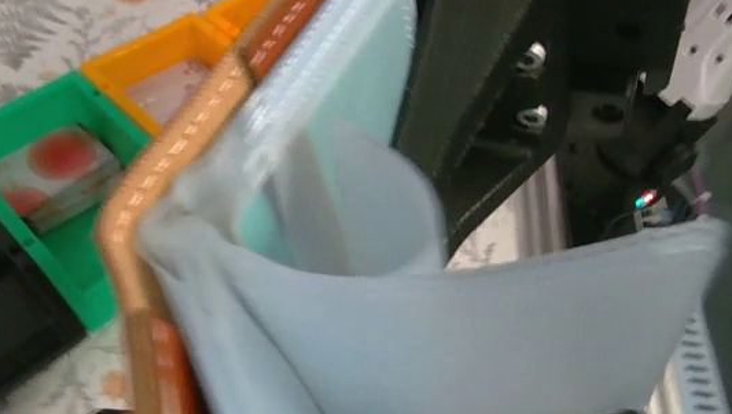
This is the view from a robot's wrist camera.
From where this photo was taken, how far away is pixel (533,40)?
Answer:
0.118 meters
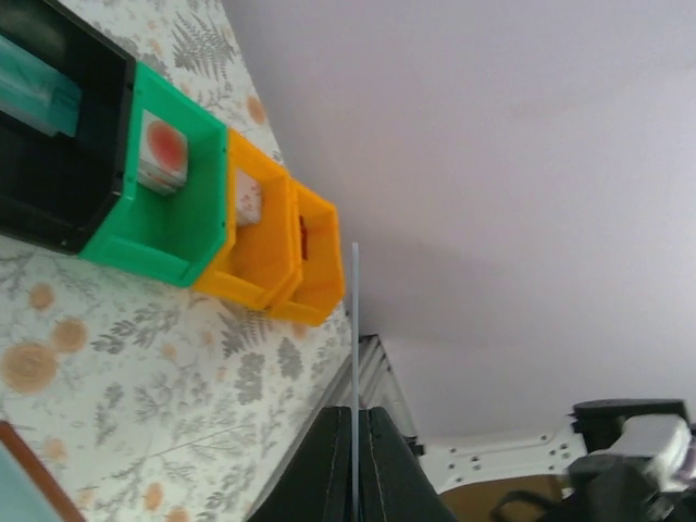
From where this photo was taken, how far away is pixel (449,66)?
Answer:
0.720 meters
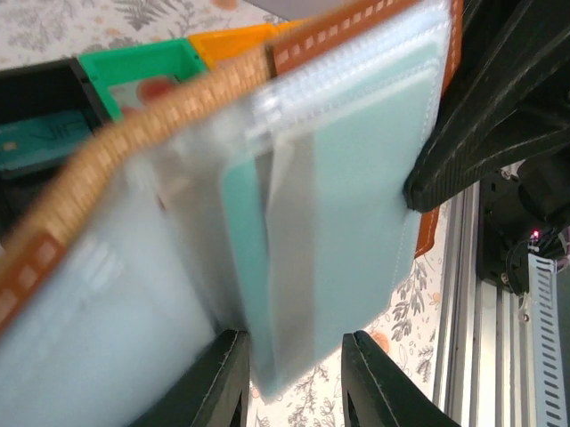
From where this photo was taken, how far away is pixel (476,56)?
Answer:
0.105 meters
